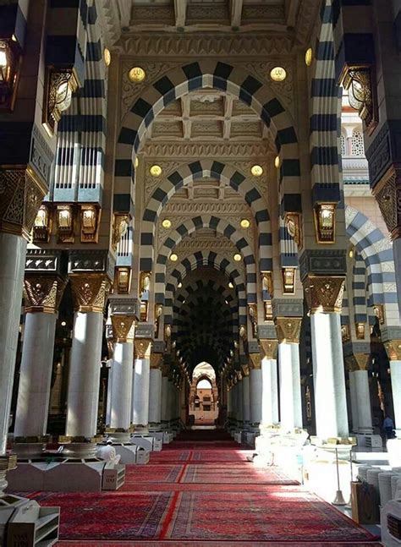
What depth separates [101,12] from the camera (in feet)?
28.5

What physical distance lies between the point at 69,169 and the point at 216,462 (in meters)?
6.73

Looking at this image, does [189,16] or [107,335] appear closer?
[189,16]

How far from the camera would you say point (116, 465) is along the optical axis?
763 cm

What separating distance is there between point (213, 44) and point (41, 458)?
7.27 meters

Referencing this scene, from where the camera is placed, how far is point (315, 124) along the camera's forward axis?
905 centimetres

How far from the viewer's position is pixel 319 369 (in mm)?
8344

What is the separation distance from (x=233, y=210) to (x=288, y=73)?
24.7 ft

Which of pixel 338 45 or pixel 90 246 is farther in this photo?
pixel 90 246

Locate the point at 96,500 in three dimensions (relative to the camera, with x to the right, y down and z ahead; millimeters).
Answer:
(-1189, 2610, 6414)

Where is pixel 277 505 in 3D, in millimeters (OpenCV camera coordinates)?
(842, 2558, 6148)

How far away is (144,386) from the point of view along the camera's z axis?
573 inches

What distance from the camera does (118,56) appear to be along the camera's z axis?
9766mm

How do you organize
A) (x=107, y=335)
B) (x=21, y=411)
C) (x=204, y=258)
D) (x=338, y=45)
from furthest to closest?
(x=204, y=258)
(x=107, y=335)
(x=21, y=411)
(x=338, y=45)

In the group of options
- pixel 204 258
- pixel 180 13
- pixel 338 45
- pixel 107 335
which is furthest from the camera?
pixel 204 258

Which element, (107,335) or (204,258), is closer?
(107,335)

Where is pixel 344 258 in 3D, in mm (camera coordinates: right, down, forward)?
(2235, -236, 8664)

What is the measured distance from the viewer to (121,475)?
7.69 meters

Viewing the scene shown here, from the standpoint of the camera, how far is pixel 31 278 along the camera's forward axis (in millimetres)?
8461

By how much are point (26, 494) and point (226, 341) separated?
68.0ft

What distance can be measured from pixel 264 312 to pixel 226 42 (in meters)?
7.23

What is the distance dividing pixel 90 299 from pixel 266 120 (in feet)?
14.3

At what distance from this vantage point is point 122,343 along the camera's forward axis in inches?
460
